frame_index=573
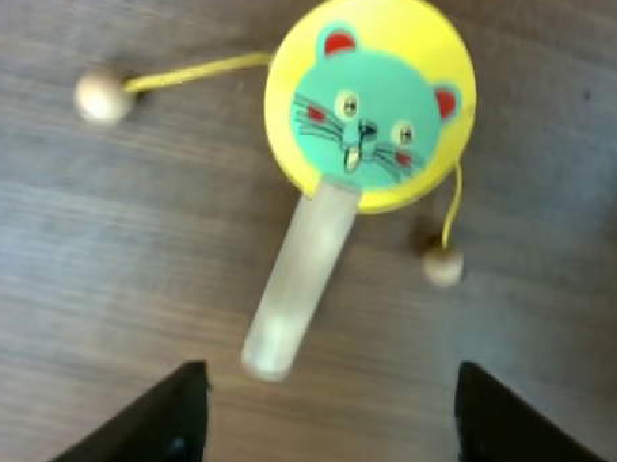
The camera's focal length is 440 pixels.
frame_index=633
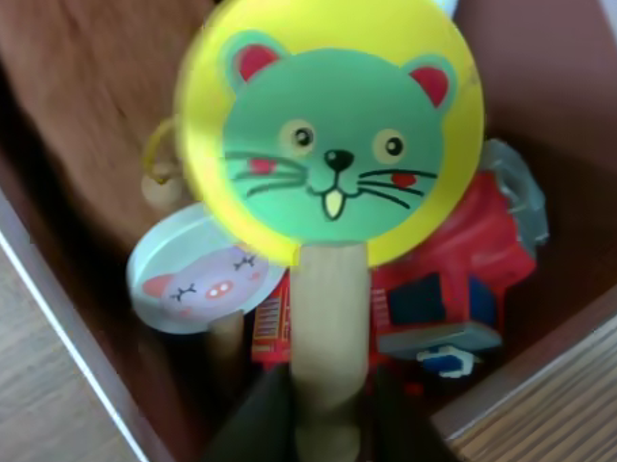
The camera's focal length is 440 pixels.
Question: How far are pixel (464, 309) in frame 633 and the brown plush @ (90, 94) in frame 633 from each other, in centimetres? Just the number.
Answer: 11.3

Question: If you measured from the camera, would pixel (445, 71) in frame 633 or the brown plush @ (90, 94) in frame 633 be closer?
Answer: pixel (445, 71) in frame 633

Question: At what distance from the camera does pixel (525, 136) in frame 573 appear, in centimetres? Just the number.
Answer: 11.6

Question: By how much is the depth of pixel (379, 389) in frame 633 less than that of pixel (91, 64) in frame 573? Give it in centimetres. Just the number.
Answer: 2.4

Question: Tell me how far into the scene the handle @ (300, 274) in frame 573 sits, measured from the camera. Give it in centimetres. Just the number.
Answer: 11.4

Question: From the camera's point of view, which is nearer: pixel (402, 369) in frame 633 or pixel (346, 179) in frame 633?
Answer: pixel (346, 179) in frame 633

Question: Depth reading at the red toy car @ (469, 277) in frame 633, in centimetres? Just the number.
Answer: 12.4

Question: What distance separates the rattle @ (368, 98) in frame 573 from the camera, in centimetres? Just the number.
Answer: 10.0

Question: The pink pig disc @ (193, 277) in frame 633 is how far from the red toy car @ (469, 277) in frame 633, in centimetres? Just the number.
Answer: 8.1

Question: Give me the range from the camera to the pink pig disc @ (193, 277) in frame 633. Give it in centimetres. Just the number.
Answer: 13.2

